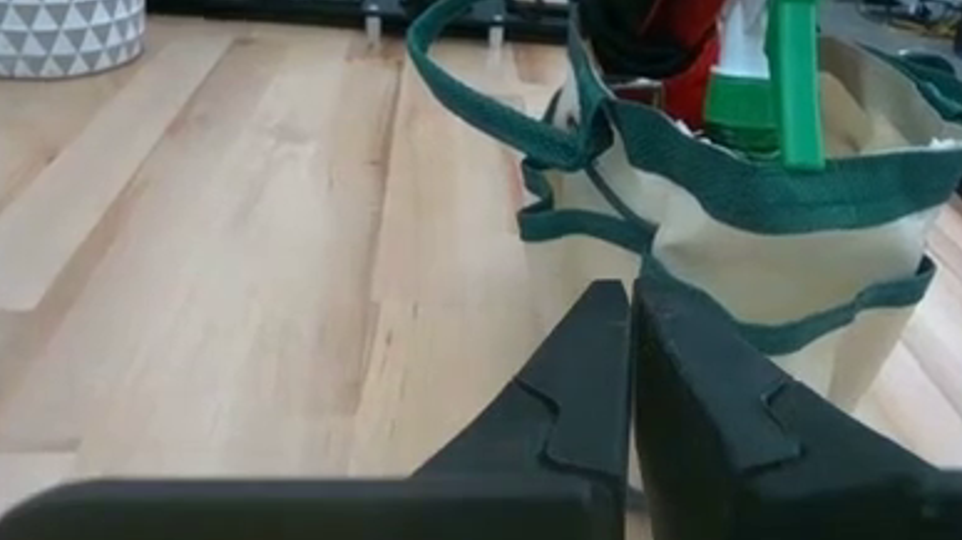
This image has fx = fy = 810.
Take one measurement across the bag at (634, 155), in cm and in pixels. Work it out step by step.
Real size ≈ 16.4 cm
Opposite edges: (432, 91), (922, 248)
Apparent size = √((922 − 432)² + (248 − 91)²) = 515 px
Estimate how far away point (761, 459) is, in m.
0.061
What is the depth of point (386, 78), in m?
0.627
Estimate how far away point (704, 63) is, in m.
0.273
